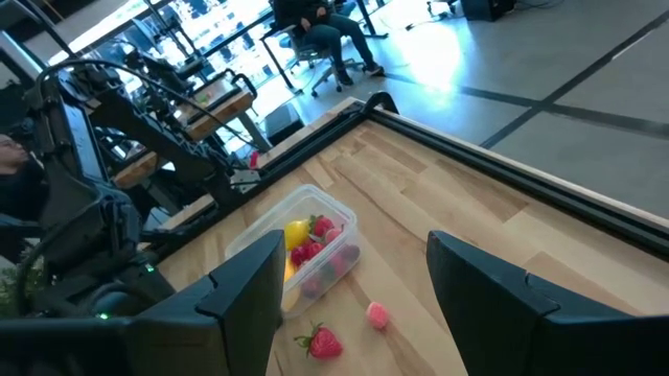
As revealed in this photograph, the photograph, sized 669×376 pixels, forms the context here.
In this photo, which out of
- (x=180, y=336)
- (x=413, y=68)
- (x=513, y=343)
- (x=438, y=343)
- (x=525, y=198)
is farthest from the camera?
(x=413, y=68)

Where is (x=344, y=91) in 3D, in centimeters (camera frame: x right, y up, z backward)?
(11.8, 97.1, -340.5)

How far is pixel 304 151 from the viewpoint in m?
0.772

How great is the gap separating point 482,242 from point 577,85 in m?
1.941

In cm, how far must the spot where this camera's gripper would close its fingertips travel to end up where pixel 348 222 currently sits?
32.2

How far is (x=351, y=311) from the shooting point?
40.3cm

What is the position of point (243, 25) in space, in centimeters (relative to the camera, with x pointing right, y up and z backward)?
(-96.5, 176.0, -366.2)

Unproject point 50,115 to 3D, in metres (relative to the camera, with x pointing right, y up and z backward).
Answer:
(-0.283, 0.074, -0.340)

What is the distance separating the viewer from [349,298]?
418 mm

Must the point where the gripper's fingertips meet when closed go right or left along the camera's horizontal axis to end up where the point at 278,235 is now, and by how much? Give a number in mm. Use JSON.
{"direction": "left", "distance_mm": 26}

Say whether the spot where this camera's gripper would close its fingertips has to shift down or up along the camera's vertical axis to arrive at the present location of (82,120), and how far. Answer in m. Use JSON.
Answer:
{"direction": "up", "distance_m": 0.092}

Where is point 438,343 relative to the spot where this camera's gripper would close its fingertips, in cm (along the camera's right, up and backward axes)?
(9.2, -13.1, -21.9)

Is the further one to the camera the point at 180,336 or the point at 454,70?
the point at 454,70

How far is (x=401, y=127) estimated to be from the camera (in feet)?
2.165

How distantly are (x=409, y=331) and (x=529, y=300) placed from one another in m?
0.316

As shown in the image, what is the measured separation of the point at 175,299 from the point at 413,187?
1.584 feet

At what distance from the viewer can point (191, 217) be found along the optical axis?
31.25 inches

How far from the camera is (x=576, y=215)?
1.170 feet

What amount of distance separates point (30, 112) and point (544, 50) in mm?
2679

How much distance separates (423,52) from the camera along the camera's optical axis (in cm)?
317.3

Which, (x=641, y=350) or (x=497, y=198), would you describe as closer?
(x=641, y=350)

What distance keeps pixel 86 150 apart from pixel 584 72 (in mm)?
2329

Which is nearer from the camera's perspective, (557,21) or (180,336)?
(180,336)

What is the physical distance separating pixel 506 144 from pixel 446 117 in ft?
1.712

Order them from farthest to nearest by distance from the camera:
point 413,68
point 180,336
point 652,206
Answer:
1. point 413,68
2. point 652,206
3. point 180,336

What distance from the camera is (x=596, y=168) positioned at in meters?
1.377

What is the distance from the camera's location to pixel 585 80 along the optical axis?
181.3 cm
